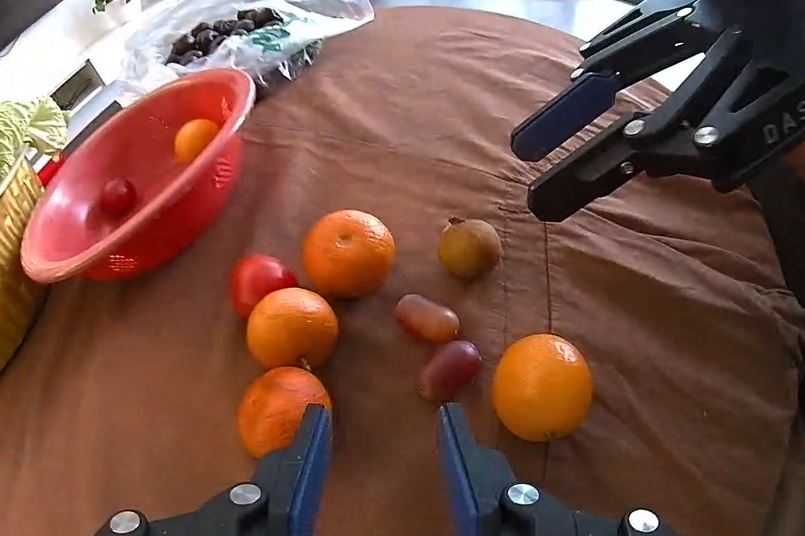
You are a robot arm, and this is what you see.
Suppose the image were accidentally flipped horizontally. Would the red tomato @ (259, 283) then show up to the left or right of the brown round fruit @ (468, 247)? Right.
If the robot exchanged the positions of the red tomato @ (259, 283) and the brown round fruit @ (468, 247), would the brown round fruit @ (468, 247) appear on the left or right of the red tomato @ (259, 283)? Left.
